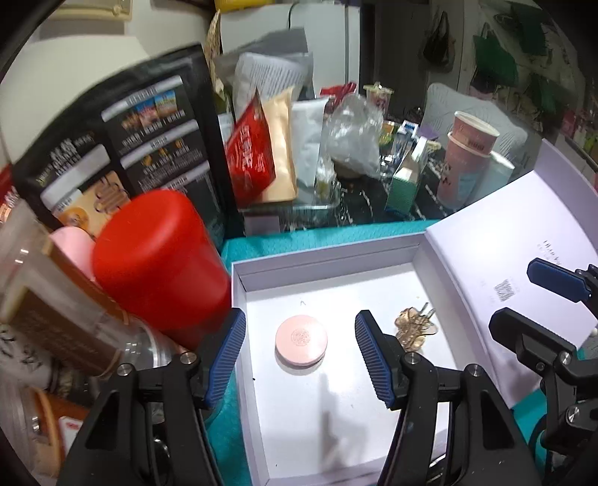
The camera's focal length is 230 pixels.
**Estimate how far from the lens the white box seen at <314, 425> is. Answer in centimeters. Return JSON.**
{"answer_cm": 17.0}

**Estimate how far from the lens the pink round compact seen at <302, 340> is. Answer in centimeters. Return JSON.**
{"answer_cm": 20.6}

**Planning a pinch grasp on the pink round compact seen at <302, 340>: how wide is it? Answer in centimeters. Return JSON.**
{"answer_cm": 4.9}

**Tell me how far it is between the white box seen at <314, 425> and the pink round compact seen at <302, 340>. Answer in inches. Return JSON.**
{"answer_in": 3.5}

